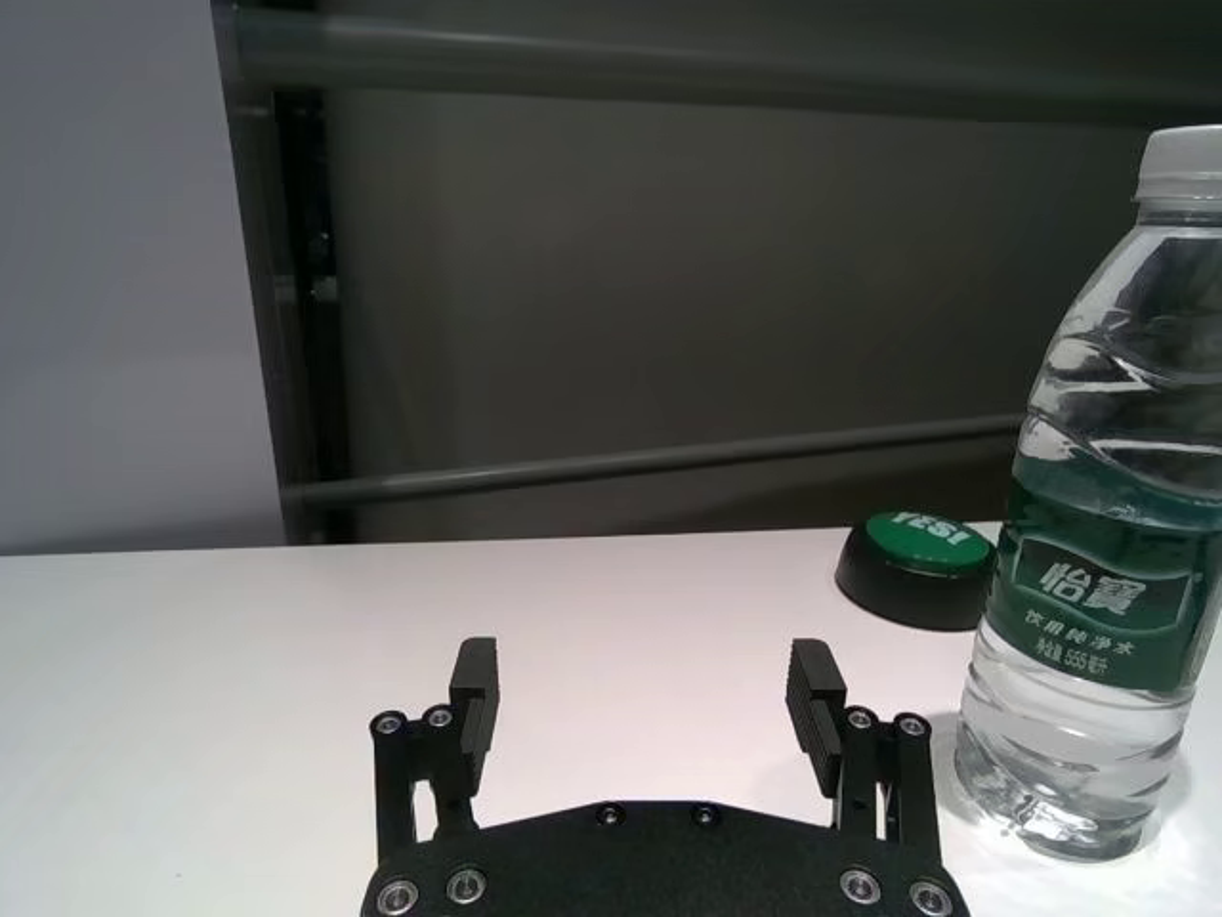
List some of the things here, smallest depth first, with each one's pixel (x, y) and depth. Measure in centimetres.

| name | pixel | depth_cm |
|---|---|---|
| clear plastic water bottle | [1095, 631] | 22.4 |
| green and black button | [919, 570] | 37.8 |

